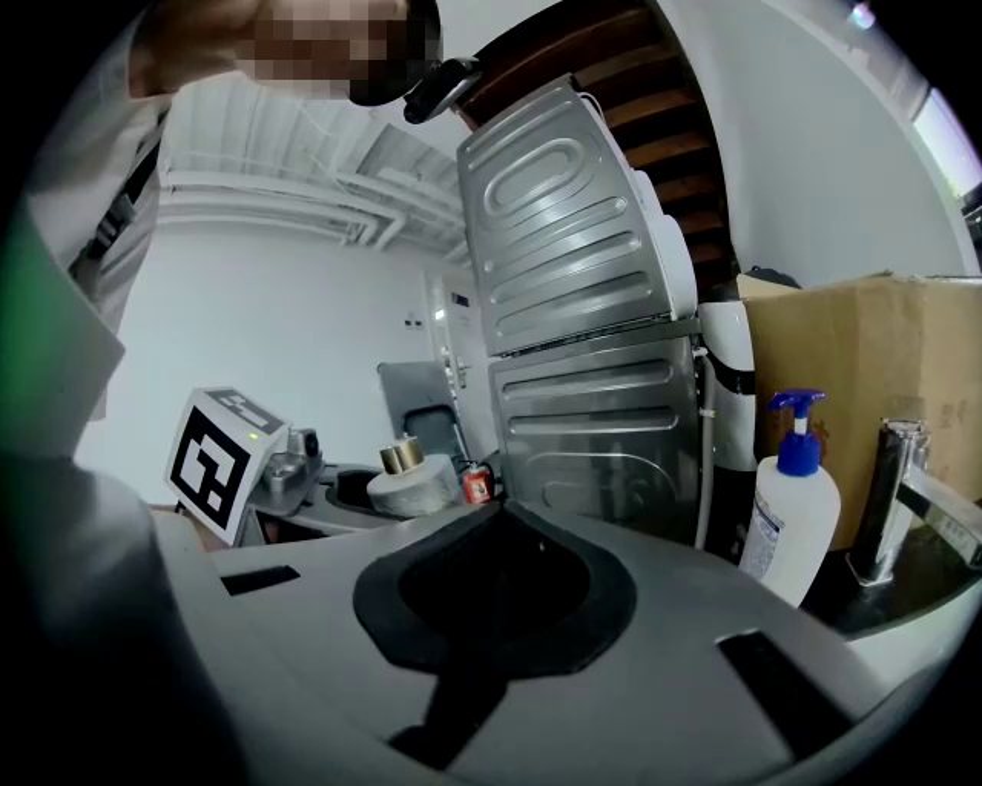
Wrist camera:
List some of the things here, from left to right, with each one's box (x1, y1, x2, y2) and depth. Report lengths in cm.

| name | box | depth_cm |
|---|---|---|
| gray metal panel | [377, 361, 466, 465] | 178.0 |
| gold metal cylinder | [379, 445, 402, 474] | 15.0 |
| gold metal cylinder | [394, 438, 423, 471] | 15.3 |
| gray metal panel | [459, 80, 671, 355] | 47.2 |
| silver metal appliance | [459, 78, 701, 543] | 45.6 |
| red soda can | [462, 464, 494, 504] | 95.6 |
| gray metal panel | [489, 321, 700, 543] | 47.2 |

